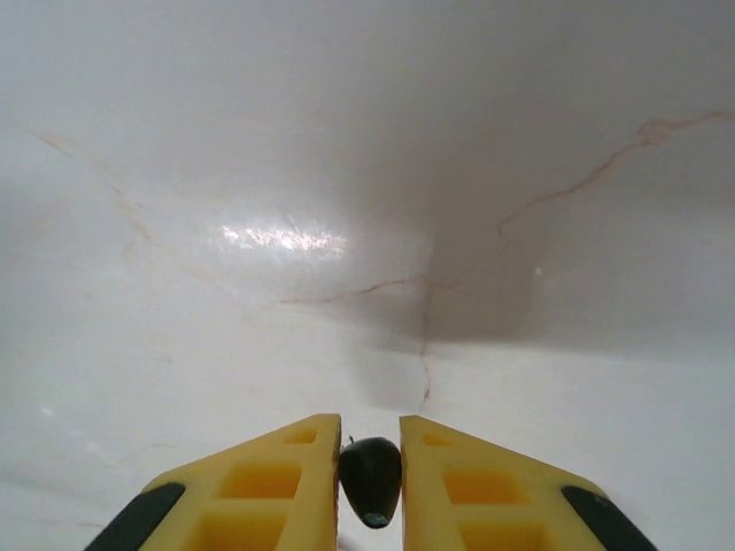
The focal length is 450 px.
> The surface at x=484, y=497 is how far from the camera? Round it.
0.07 m, roughly.
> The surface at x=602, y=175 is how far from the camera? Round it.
0.08 m, roughly.
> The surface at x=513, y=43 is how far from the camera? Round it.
0.07 m, roughly.
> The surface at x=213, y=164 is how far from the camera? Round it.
0.09 m, roughly.
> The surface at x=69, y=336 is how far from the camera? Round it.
0.14 m, roughly.
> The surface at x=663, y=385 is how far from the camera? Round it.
0.10 m, roughly.
